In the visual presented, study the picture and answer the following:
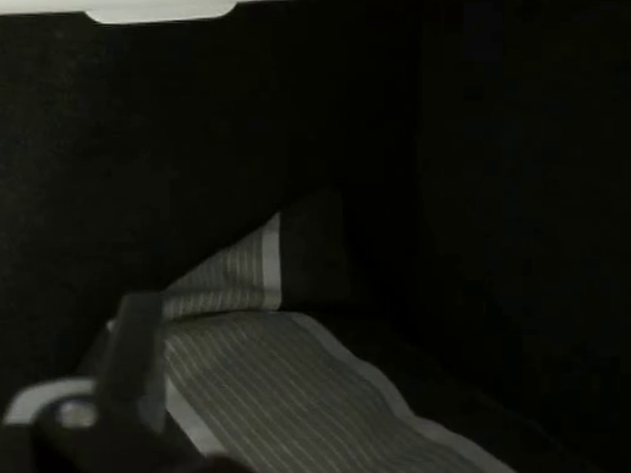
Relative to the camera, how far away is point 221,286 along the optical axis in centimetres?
54.3

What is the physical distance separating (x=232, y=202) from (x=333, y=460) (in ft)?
0.640

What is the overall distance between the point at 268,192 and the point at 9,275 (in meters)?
0.162

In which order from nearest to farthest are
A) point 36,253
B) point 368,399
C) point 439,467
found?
point 439,467, point 368,399, point 36,253

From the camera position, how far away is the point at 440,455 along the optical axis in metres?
0.392

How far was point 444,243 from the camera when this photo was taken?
0.549 meters

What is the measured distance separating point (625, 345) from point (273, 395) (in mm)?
168

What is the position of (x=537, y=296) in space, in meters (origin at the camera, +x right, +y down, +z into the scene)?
(0.115, 0.031, 0.482)

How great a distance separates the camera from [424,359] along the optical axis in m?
0.485

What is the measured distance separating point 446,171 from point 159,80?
177 mm

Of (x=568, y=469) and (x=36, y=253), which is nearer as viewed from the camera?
(x=568, y=469)

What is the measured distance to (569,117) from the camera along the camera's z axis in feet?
1.486

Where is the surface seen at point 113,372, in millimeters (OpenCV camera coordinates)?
(-29, 20, 127)

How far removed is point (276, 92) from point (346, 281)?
4.92 inches

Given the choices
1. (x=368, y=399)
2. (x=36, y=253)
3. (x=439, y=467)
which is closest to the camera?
(x=439, y=467)

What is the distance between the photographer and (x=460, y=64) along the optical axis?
0.520 m

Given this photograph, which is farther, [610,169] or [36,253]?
[36,253]

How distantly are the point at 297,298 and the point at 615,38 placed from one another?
23.0cm

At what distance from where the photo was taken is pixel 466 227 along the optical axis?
529 millimetres

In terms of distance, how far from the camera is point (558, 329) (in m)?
0.469

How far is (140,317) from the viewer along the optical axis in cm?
14.5

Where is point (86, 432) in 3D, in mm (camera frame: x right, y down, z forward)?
(-29, 24, 110)

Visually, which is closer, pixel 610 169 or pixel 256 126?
pixel 610 169
